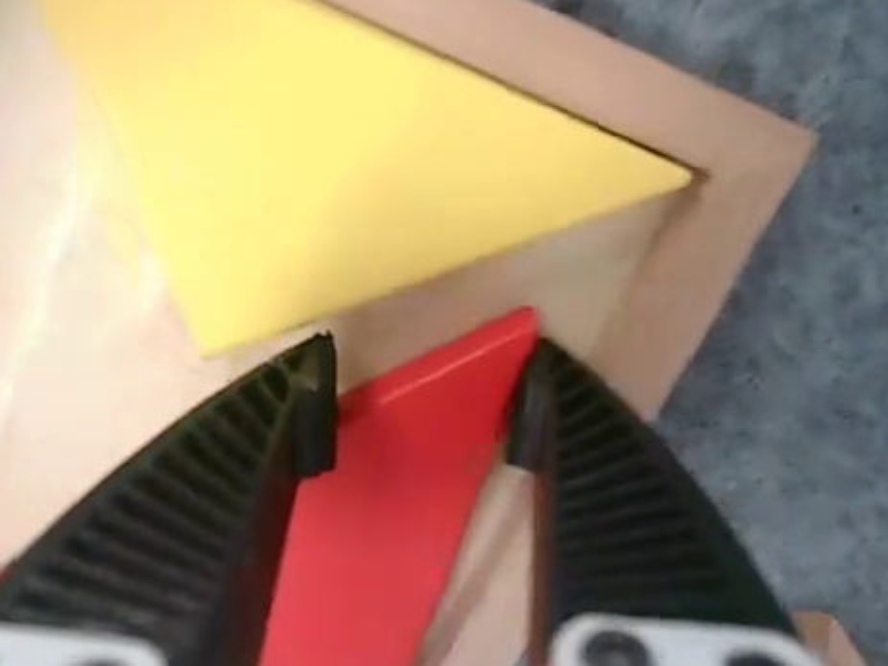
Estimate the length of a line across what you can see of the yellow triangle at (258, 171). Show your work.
Real size ≈ 4.9 cm
Edge pixels: (188, 327), (332, 10)
Apparent size = √((332 - 188)² + (327 - 10)²) = 348 px
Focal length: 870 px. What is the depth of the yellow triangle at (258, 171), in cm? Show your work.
Distance = focal length · real size / apparent size = 870 · 4.9 / 348 = 12.2 cm
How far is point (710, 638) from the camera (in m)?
0.08
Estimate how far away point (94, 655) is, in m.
0.07
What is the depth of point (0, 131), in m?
0.12
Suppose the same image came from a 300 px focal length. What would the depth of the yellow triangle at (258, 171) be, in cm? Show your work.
Distance = focal length · real size / apparent size = 300 · 4.9 / 348 = 4.2 cm
